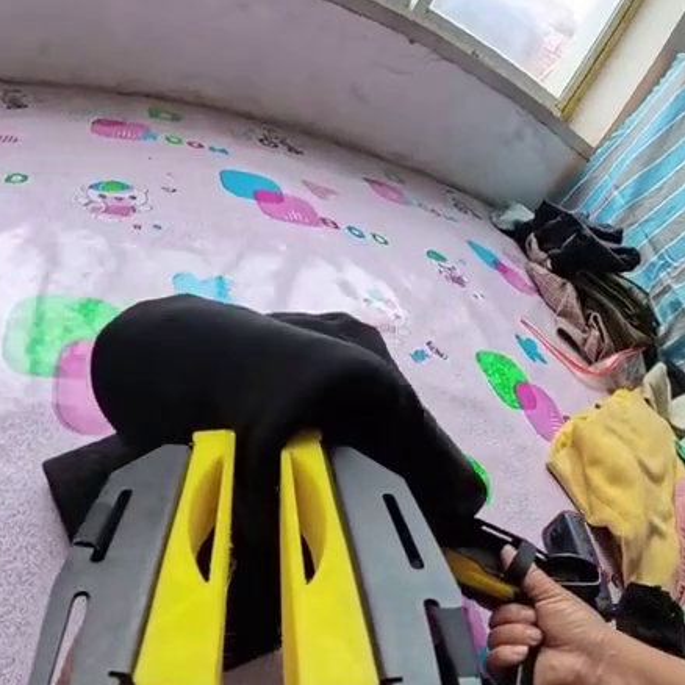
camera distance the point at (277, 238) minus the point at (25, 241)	30.7 cm
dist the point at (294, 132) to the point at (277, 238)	82.7 cm
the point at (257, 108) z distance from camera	139.3 cm
